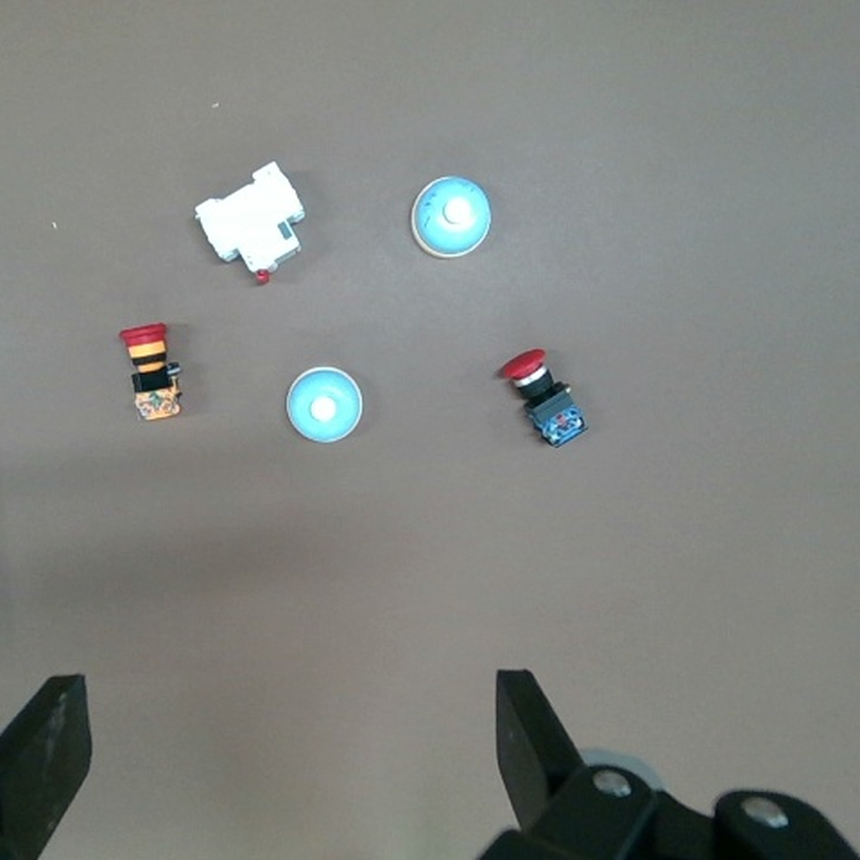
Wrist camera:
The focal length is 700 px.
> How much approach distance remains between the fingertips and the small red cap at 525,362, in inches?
16.1 in
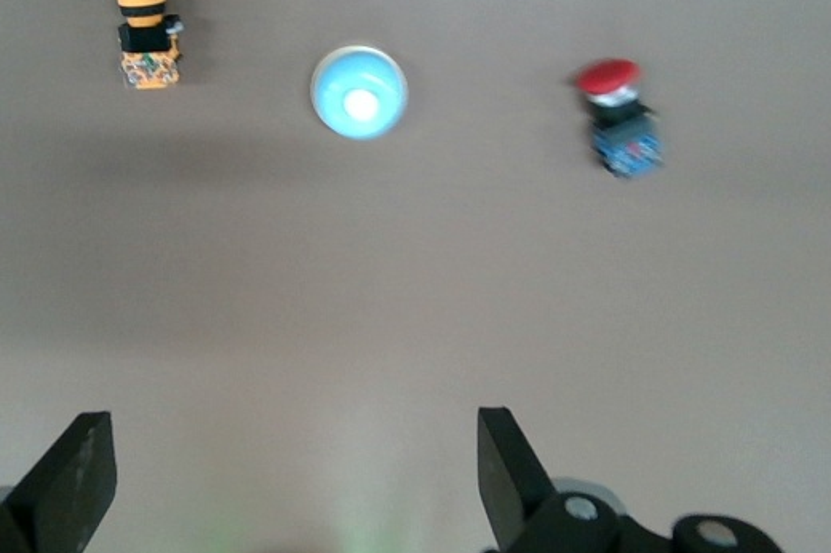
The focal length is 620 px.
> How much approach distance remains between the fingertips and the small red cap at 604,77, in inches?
10.3 in
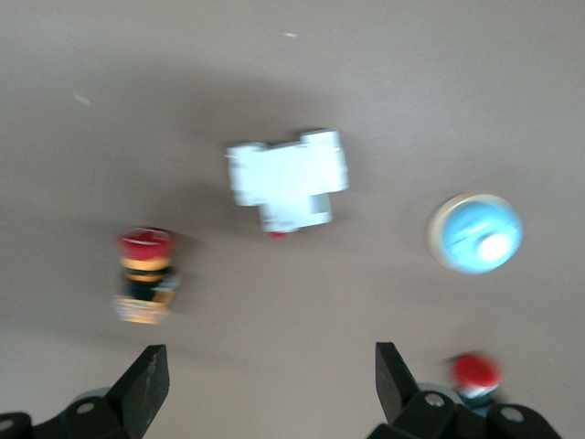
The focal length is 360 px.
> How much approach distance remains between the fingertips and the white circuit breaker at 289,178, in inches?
4.1 in
